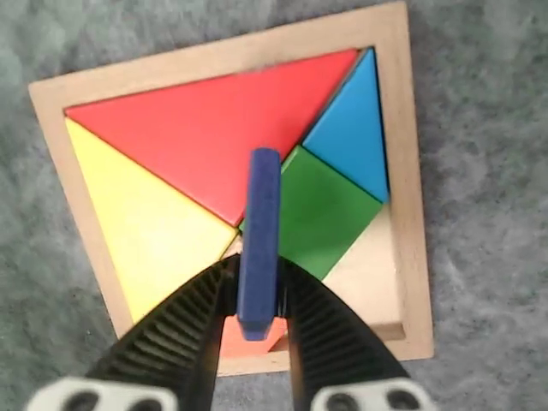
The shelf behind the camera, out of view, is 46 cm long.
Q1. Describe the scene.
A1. A square wooden tray holding colourful flat puzzle pieces lies on a mottled grey surface. Black gripper fingers reach in from the bottom edge, with a dark blue bar between their tips. Part of the tray is still empty.

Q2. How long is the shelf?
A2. The shelf is 46 cm long.

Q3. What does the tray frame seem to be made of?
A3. It seems to be made of light-coloured wood.

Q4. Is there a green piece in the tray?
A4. Yes, there is a green piece in the tray.

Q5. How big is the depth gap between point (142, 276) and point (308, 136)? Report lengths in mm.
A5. approx. 24 mm

